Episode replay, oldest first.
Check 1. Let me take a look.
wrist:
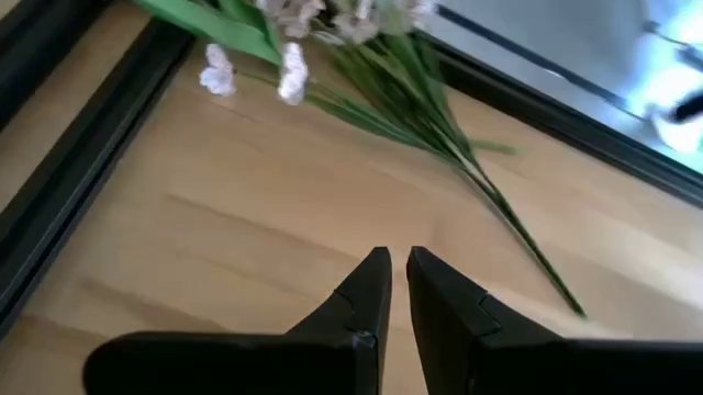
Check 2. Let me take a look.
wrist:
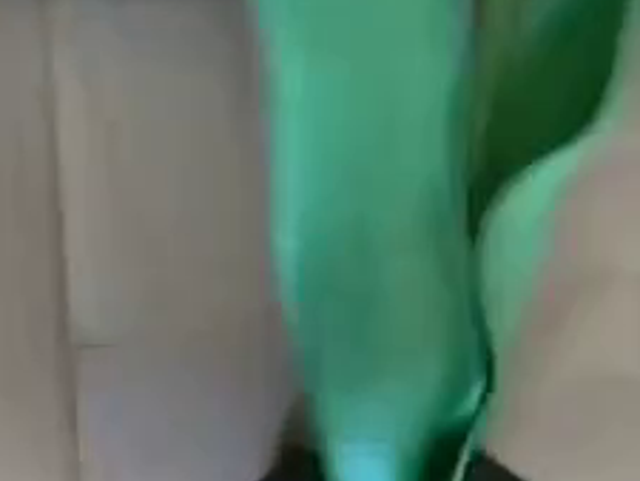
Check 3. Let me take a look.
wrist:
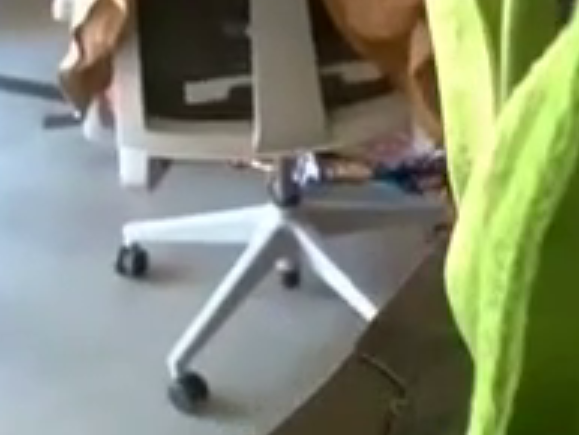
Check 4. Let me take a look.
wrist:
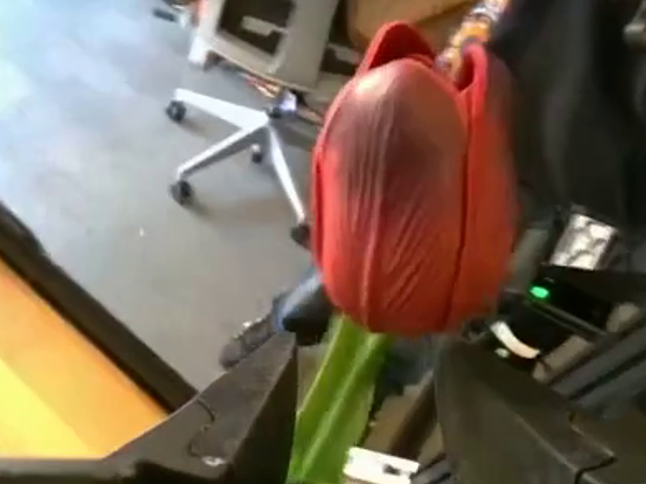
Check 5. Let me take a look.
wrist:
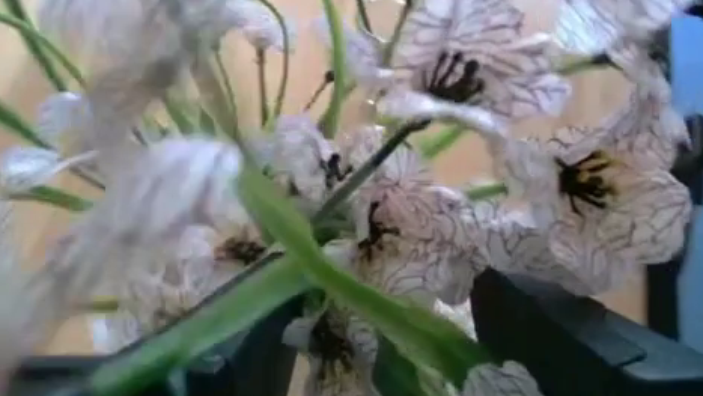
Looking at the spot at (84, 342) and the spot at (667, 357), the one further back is the spot at (84, 342).
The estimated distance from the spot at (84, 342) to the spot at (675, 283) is 52.3 cm.
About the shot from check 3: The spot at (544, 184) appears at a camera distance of 6.3 cm.
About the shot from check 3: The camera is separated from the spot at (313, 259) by 203.5 cm.
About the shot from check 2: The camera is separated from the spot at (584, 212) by 11.6 cm.
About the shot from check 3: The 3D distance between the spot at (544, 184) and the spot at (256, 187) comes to 242.6 cm.
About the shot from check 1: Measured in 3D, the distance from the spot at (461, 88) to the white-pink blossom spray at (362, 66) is 9.1 cm.
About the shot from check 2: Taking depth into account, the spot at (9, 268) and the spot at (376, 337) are 4.7 cm apart.
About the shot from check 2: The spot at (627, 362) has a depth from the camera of 11.9 cm.
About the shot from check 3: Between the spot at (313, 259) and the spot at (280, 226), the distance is 11.4 cm.
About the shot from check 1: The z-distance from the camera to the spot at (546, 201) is 28.8 cm.
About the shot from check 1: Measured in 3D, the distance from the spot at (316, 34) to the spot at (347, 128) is 7.1 cm.
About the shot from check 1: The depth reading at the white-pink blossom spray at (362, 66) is 26.3 cm.
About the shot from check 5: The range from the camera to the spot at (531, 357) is 7.6 cm.
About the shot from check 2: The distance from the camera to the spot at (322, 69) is 8.7 cm.
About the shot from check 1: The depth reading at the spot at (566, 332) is 25.4 cm.
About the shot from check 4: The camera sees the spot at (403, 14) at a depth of 129.0 cm.
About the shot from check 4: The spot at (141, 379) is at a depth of 38.8 cm.
